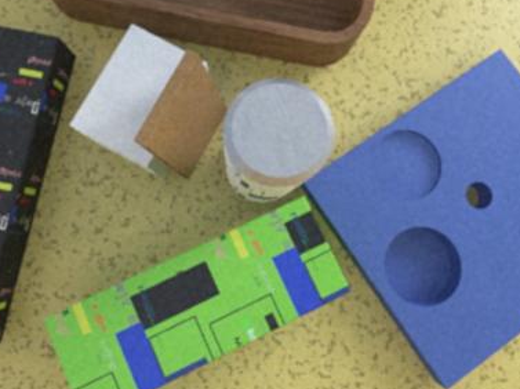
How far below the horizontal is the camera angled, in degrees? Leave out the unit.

84

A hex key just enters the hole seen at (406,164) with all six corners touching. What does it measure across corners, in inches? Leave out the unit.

2

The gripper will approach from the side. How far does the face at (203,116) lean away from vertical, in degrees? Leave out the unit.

11

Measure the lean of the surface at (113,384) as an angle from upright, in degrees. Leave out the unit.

90

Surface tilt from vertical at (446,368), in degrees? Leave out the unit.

90

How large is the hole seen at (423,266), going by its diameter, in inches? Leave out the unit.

2

